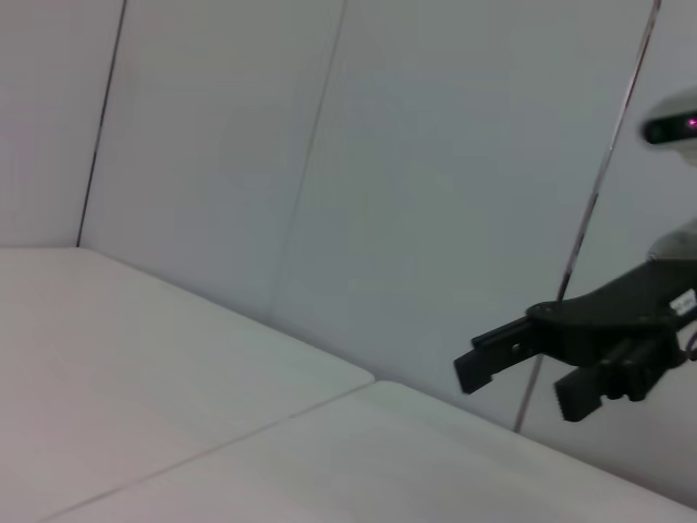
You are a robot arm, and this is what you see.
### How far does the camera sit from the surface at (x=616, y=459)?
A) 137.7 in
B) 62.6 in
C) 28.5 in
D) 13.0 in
C) 28.5 in

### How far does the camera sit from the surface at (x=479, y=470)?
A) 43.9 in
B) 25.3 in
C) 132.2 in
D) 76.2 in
B) 25.3 in

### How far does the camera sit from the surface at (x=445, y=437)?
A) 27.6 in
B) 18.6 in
A) 27.6 in

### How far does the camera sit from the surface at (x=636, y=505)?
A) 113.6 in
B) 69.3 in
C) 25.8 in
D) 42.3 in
C) 25.8 in

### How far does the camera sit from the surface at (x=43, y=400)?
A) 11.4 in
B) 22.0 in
B) 22.0 in

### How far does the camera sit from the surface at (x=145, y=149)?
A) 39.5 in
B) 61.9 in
A) 39.5 in

